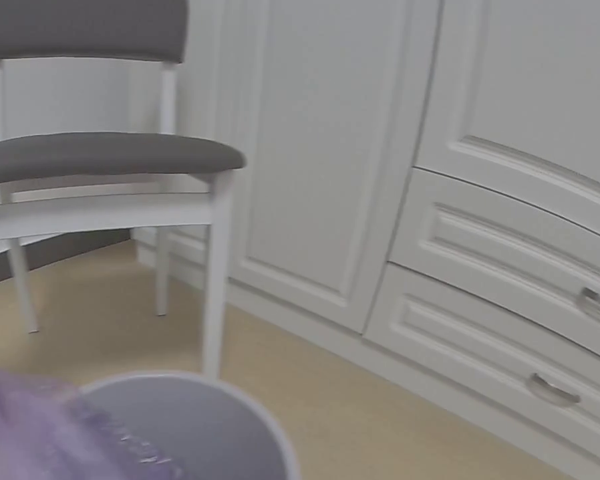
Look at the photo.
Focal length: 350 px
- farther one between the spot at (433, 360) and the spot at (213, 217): The spot at (433, 360)
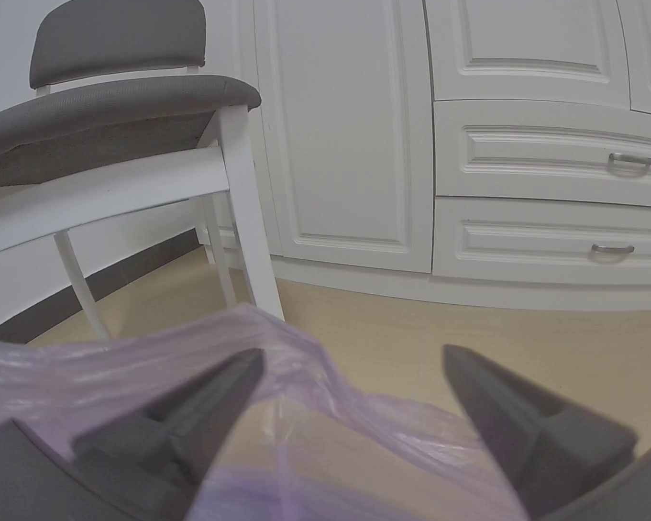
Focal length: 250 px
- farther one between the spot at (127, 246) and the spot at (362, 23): The spot at (127, 246)
